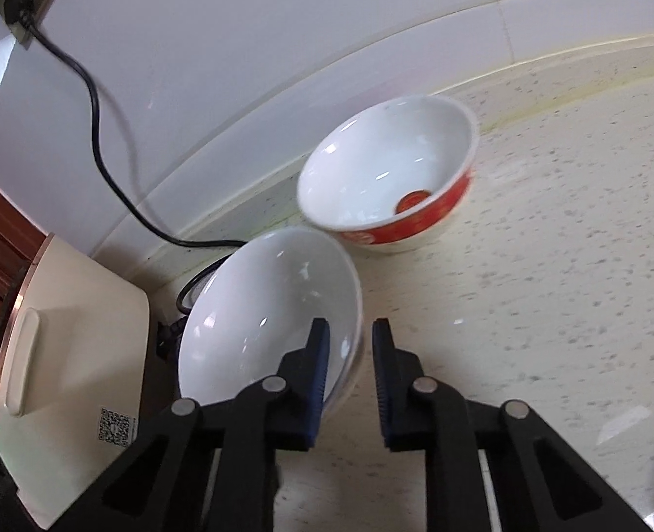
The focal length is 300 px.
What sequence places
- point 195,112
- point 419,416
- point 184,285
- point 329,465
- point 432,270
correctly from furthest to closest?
1. point 184,285
2. point 195,112
3. point 432,270
4. point 329,465
5. point 419,416

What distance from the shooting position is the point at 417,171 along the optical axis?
0.161 meters

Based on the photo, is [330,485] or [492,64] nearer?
[330,485]

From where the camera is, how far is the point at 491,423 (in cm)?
6.3

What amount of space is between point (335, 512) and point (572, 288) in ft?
0.495

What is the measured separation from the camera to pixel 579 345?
0.089m

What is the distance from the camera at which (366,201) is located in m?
0.156

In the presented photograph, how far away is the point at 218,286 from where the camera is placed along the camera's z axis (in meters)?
0.161

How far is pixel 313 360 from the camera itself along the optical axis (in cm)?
9.4

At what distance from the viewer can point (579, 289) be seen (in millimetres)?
99

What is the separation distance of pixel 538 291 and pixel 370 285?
0.090 meters

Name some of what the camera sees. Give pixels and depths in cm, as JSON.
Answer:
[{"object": "white bowl", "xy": [269, 318], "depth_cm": 16.5}, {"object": "red-banded bowl", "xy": [387, 176], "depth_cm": 16.2}]

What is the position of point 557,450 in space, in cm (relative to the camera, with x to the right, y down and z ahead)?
(5.4, 4.5, 4.6)

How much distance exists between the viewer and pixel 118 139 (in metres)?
0.183

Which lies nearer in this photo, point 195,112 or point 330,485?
point 330,485

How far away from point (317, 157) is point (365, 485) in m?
0.163

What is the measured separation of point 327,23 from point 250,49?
1.92 inches

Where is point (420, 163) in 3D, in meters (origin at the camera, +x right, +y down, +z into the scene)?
(0.053, -0.059, 0.160)
